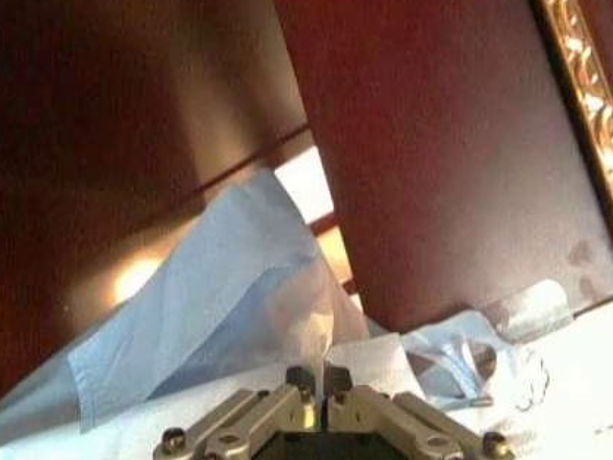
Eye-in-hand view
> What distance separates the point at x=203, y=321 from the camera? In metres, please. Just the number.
0.274
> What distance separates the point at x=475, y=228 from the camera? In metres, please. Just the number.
0.257
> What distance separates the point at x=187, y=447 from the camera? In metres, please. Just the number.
0.146
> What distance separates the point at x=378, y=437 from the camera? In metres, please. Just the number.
0.165
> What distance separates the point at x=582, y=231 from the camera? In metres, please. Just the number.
0.244
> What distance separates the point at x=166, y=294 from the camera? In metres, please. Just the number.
0.287
